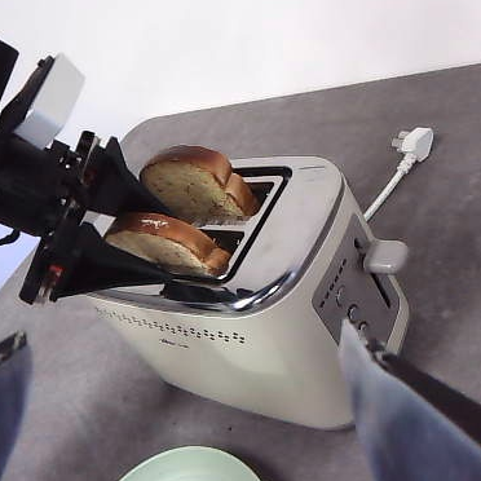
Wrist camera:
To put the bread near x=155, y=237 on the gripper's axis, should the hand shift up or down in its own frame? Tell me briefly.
It's down.
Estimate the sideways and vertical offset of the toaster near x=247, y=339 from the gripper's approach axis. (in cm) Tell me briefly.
It's 4.1 centimetres to the right and 14.4 centimetres down.
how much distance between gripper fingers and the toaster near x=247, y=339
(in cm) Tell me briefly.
The fingertips are 28.3 centimetres from the toaster.
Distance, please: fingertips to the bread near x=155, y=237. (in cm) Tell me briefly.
28.8 centimetres away.
